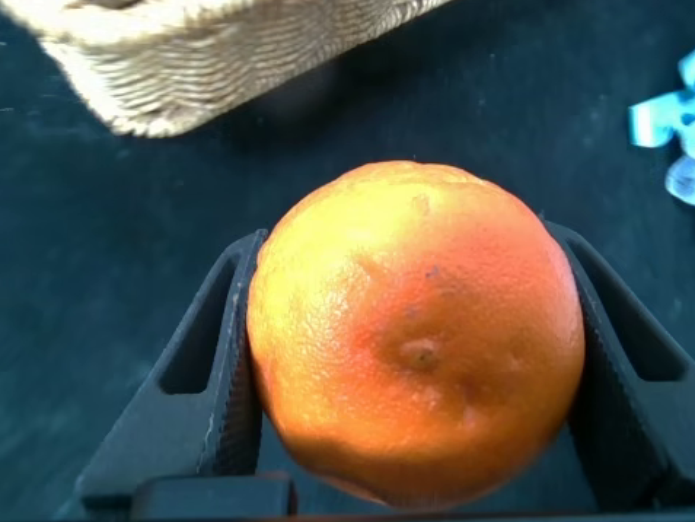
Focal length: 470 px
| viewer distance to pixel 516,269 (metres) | 0.077 |
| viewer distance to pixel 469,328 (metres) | 0.073 |
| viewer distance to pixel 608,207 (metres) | 0.215 |
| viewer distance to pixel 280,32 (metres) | 0.150 |
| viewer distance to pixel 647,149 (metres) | 0.222 |
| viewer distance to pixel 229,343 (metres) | 0.087 |
